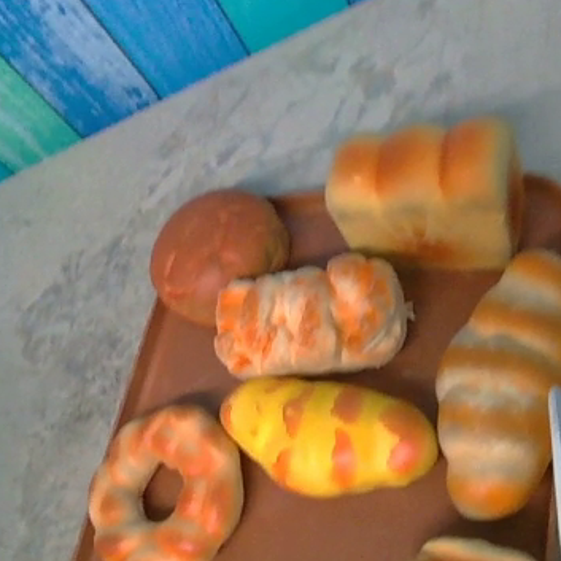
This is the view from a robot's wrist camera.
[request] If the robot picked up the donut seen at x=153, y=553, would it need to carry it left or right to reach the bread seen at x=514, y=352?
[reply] right
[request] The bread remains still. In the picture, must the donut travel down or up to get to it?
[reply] up
